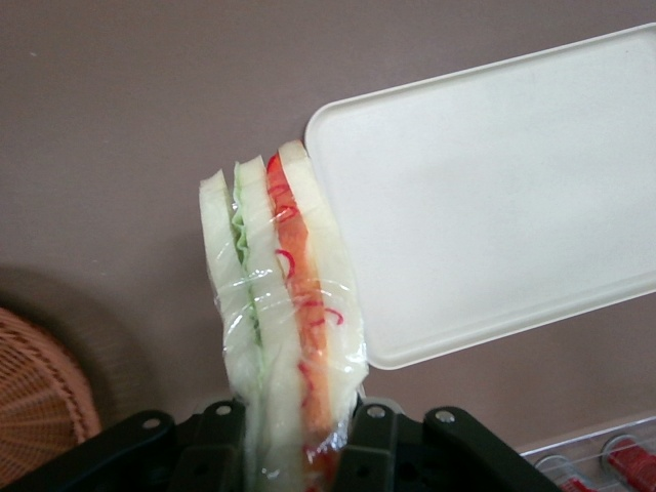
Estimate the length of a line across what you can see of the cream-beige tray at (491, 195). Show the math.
Actual size ≈ 27.1 cm
Edge pixels: (476, 68), (540, 325)
Size in pixels = sqrt((540 - 476)^2 + (325 - 68)^2) = 265 px
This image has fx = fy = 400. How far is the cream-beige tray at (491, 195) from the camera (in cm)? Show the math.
Distance from the camera = focal length * actual size / size in pixels = 400 * 27.1 / 265 = 40.9 cm
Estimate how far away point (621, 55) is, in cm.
38.8
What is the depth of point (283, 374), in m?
0.13
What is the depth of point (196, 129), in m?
0.36
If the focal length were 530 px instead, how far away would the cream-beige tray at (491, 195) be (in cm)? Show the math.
Distance from the camera = focal length * actual size / size in pixels = 530 * 27.1 / 265 = 54.2 cm
